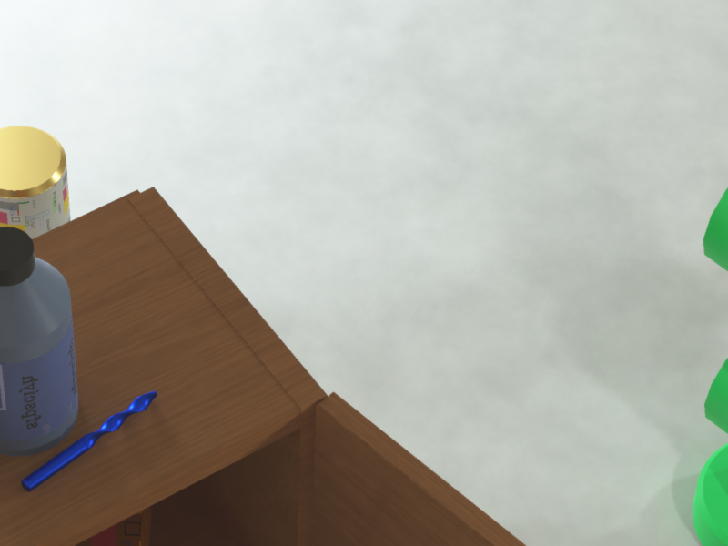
### distance the surface at (463, 475) and the surface at (42, 176)
Tell me briefly.
About 0.39 meters, straight-line.

### distance the surface at (415, 492) and the surface at (682, 457)
Tell me briefly.
About 0.61 meters, straight-line.

### distance the surface at (362, 33) and the surface at (722, 506)
Tell me briefly.
About 0.57 meters, straight-line.

### So how far away from us is the surface at (415, 492) in this picture? Tell me briefly.
It's about 1.63 meters away.

### Could you estimate how far the surface at (42, 176) is from the camera? Tell me briefly.
Roughly 2.21 meters from the viewpoint.

### What is the depth value of the surface at (50, 184)? Tell me briefly.
Roughly 2.21 meters.

### Say the depth of the surface at (722, 506). Tell me briefly.
Somewhere near 2.13 meters.

